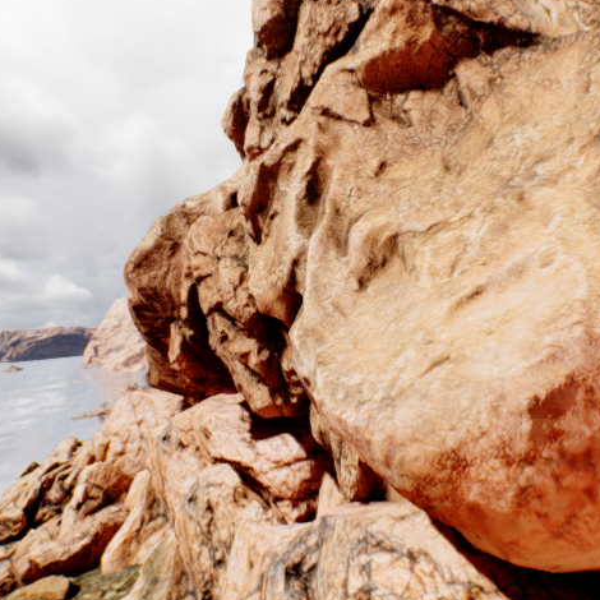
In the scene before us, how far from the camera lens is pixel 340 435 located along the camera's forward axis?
24.8 feet

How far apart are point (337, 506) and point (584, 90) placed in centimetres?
1316

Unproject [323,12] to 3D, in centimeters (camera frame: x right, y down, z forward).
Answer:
(97, -1192, 1570)

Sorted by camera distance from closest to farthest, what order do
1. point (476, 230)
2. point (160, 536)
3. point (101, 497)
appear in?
point (476, 230)
point (160, 536)
point (101, 497)

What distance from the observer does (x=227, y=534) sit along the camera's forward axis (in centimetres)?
2150

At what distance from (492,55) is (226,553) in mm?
24662

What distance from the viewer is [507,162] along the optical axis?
33.2ft

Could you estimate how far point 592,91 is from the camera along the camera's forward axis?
34.3ft

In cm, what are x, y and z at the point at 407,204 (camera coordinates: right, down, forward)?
(267, -239, 996)

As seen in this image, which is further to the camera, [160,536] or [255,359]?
[160,536]

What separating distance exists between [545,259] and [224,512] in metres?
20.0

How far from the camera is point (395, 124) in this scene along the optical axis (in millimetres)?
12749

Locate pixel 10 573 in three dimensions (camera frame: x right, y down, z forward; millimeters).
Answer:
(-19289, 18021, 29248)

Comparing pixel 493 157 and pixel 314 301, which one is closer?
pixel 314 301

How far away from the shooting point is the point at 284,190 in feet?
40.5

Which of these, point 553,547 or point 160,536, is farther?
point 160,536

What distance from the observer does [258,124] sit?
17.7m

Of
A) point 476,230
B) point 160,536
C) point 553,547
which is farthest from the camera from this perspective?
point 160,536

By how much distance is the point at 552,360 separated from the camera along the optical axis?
633 cm

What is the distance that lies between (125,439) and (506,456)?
41844 millimetres

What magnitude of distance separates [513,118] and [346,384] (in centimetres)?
952

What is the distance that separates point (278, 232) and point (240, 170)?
48.9 ft

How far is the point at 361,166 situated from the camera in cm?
1179
